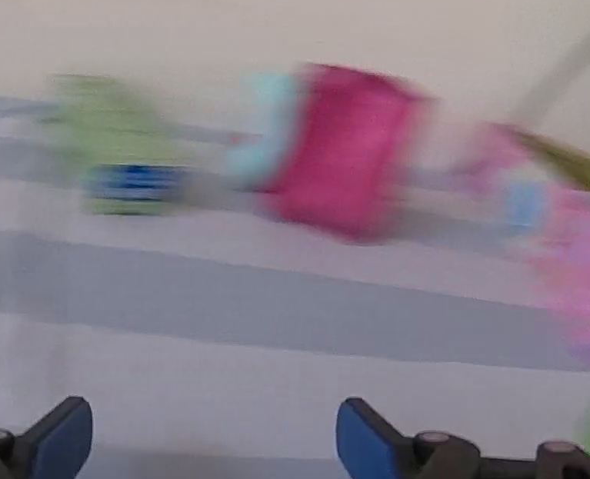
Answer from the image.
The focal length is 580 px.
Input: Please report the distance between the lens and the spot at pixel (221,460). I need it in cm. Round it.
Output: 17 cm
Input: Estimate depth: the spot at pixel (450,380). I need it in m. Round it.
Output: 0.24 m
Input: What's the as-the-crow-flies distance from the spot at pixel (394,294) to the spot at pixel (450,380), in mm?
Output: 65 mm
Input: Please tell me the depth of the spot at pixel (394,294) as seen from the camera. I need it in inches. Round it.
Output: 12 in
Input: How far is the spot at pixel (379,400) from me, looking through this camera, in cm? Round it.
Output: 22 cm
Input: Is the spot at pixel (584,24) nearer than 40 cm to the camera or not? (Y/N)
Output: N
